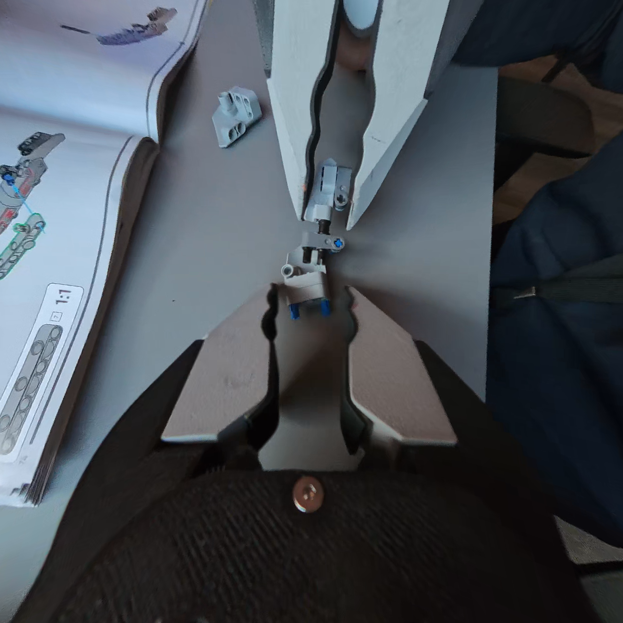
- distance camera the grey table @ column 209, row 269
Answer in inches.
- 6.0 in
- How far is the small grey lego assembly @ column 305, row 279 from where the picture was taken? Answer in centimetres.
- 14.4 cm
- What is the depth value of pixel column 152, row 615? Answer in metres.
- 0.037 m
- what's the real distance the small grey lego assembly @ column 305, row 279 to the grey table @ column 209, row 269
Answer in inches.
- 2.3 in
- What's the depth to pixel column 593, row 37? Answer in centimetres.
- 22.2 cm
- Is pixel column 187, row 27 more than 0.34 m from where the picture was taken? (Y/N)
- N
